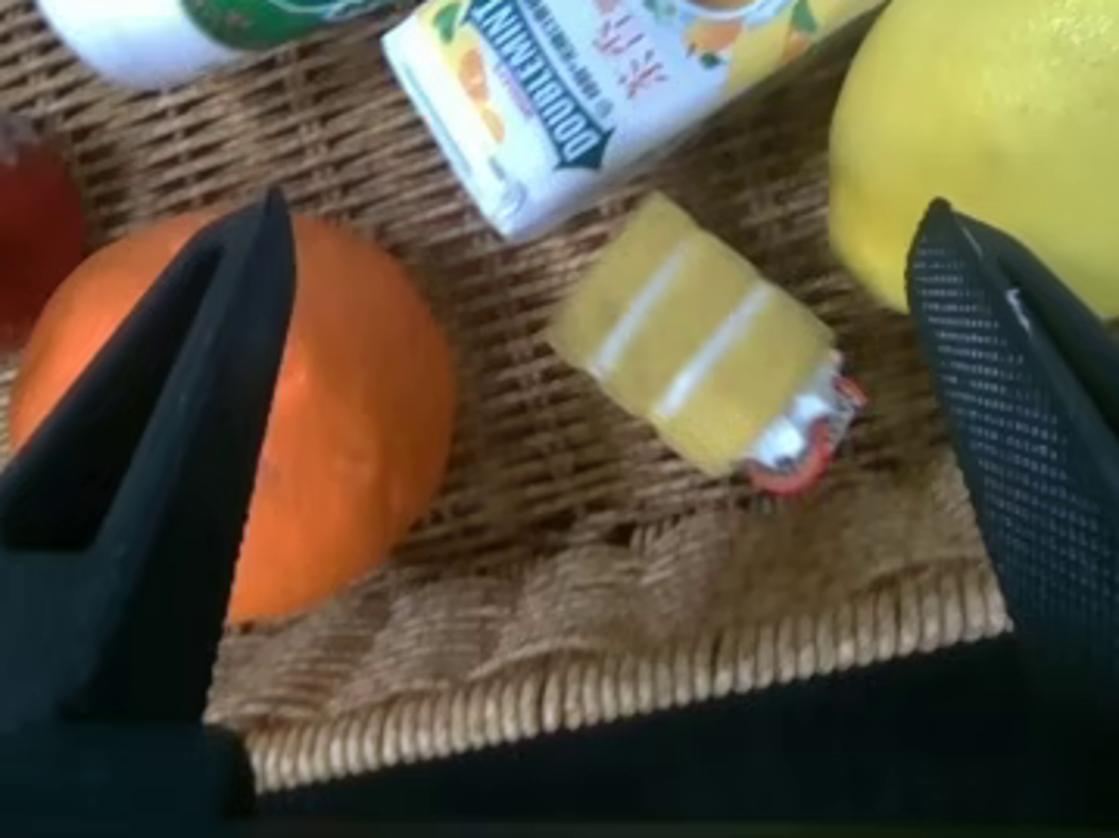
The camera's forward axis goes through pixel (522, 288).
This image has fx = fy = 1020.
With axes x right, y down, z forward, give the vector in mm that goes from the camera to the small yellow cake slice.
[24, 7, 137]
